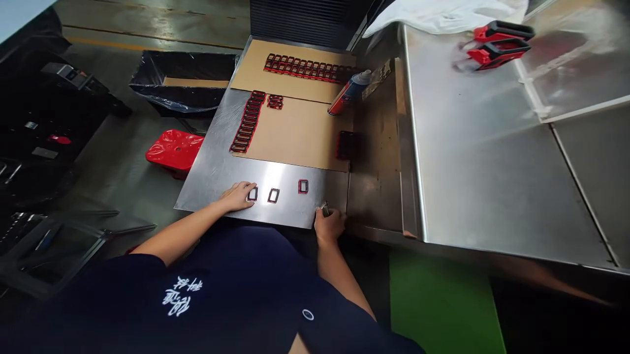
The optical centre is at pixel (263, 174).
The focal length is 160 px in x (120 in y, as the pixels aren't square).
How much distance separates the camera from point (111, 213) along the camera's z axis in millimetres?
1339

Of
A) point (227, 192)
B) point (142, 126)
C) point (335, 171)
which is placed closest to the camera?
point (227, 192)

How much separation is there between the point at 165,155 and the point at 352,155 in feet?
3.225

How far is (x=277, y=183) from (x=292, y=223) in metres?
0.181

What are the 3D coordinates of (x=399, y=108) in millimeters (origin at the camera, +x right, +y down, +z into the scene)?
(175, -112, 200)

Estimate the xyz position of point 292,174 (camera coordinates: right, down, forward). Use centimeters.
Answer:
(10.5, 0.6, 56.3)

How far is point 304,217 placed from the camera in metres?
0.521

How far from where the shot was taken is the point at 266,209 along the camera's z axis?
51.7cm

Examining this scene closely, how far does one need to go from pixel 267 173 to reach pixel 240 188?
5.26 inches

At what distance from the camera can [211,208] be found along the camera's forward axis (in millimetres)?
405

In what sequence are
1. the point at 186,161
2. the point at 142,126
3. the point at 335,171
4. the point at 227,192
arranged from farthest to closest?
1. the point at 142,126
2. the point at 186,161
3. the point at 335,171
4. the point at 227,192

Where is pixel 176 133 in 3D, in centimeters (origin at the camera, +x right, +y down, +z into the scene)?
(-53.0, -32.7, 95.5)

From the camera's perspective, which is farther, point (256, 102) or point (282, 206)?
point (256, 102)

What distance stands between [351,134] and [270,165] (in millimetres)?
368

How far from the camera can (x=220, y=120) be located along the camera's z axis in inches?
24.87

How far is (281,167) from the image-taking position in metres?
0.571

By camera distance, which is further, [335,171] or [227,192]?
[335,171]

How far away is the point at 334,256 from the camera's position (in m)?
0.380

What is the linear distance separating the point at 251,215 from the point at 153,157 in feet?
2.638

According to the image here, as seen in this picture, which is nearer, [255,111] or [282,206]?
[282,206]

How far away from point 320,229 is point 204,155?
50.9cm

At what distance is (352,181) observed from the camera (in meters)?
0.576

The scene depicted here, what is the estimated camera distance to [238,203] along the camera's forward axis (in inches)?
17.78
